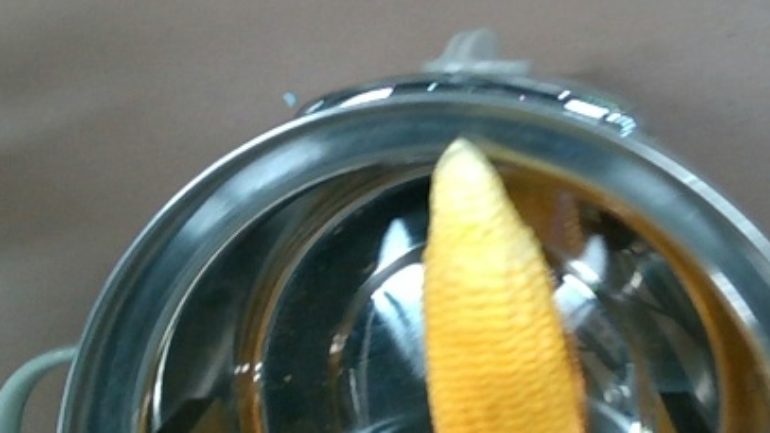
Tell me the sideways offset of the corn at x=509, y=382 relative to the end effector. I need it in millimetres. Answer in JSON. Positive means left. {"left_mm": -16}
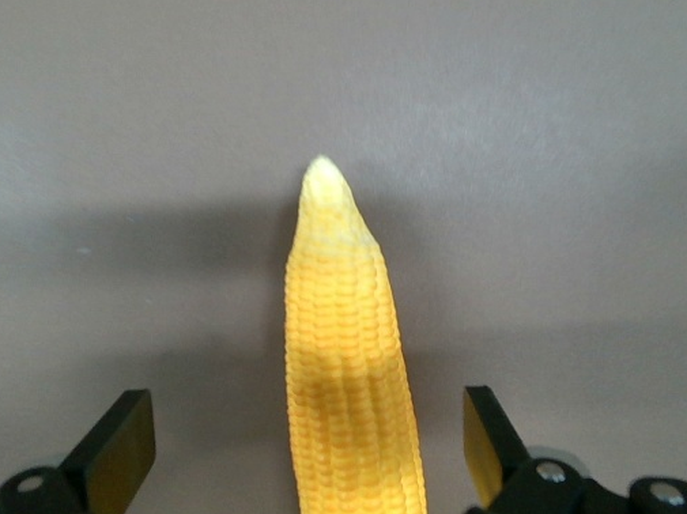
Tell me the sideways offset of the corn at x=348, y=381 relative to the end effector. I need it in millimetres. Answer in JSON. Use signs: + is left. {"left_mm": -12}
